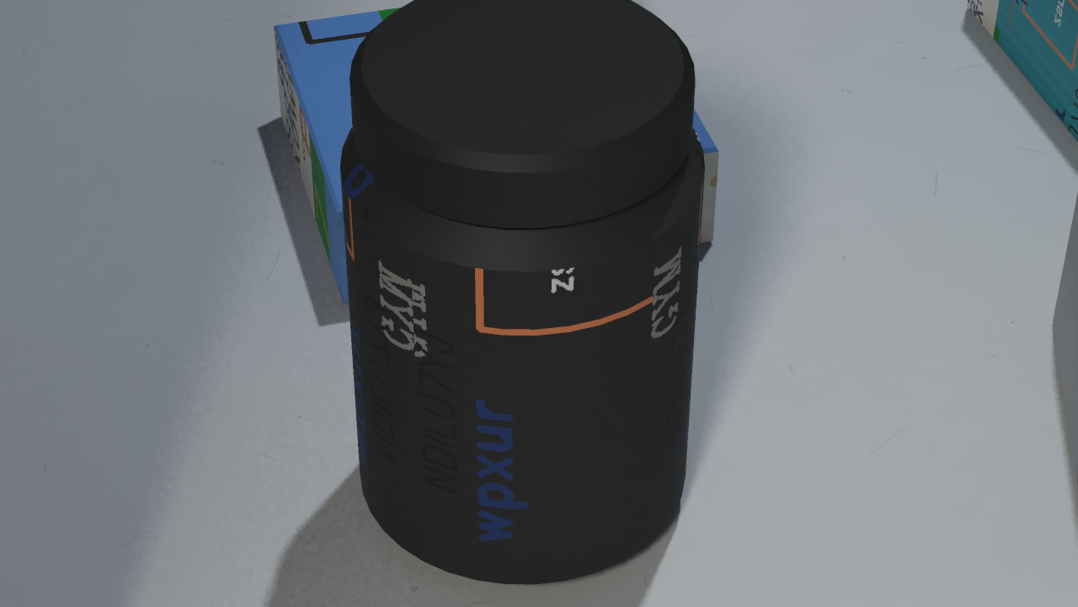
- farther of pixel <488, 521> and pixel <63, 265>: pixel <63, 265>
- line length pixel <672, 113> to the jar seen at <522, 281> (mm): 37
- camera-to-jar seen at <522, 281> distance (mm): 364
- pixel <63, 265> to pixel <378, 380> straight line (mm): 125
- depth reading for pixel <344, 131> (mm): 485
- depth order pixel <378, 380> vs pixel <309, 176> - farther: pixel <309, 176>
- true distance pixel <488, 521> to pixel <309, 176> (mm): 128
- range to pixel <672, 113> (mm): 364
